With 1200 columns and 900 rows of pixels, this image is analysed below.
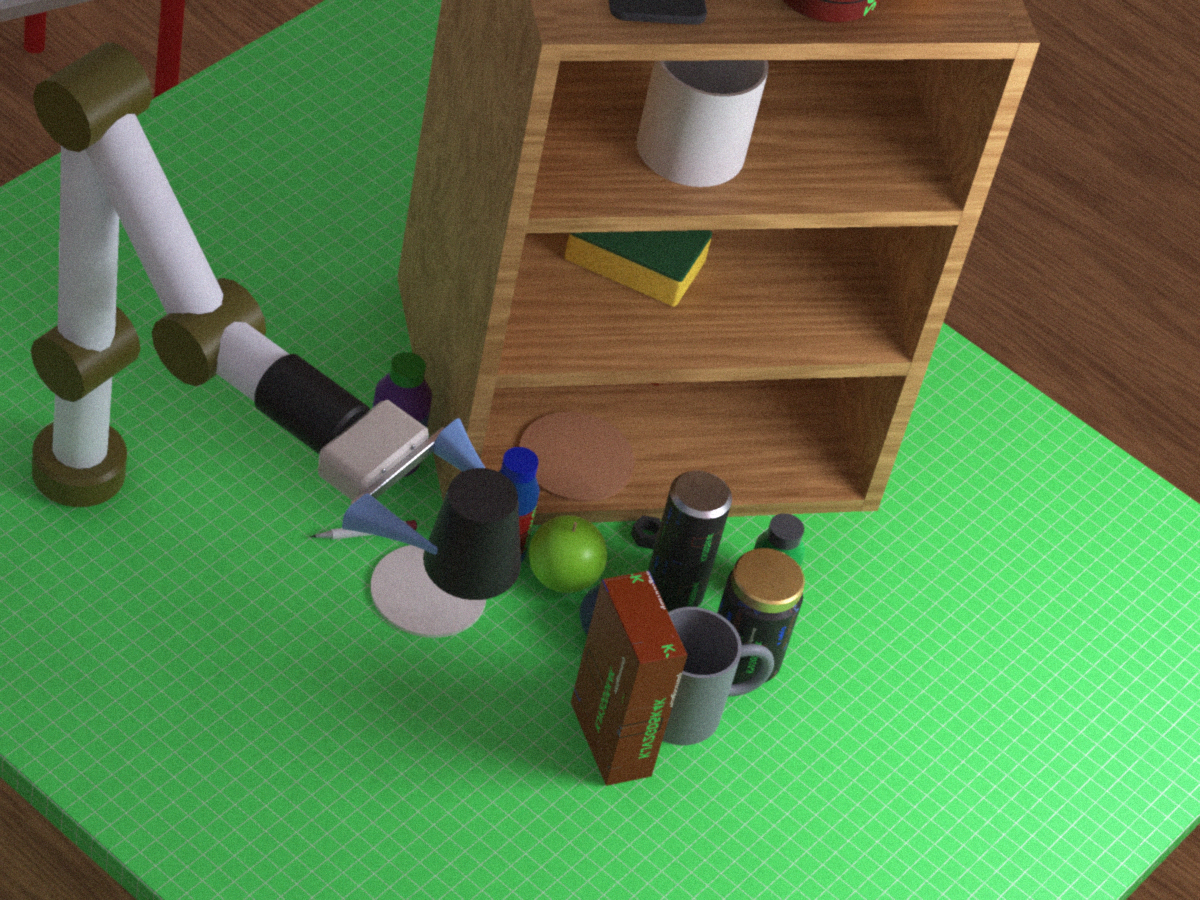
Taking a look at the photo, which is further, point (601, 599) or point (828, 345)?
point (828, 345)

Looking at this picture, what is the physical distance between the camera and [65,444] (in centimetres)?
263.8

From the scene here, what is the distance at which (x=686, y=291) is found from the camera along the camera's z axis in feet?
8.813

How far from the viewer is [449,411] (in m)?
2.701

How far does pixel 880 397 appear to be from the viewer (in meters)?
2.753

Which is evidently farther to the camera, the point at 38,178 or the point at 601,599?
the point at 38,178

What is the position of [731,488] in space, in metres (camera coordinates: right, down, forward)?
(0.117, 0.034, 2.787)

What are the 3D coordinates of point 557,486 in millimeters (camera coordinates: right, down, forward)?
(-37, 32, 2750)

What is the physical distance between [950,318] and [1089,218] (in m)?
0.310

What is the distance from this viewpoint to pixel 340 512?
8.912 ft

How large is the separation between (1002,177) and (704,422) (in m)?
1.584

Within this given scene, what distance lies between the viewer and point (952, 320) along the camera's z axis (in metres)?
4.105

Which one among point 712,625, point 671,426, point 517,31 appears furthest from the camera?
point 671,426

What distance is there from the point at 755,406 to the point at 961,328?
50.68 inches

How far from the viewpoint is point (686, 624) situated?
260.0 centimetres

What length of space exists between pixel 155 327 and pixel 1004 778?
806mm

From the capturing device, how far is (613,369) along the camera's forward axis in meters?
2.610
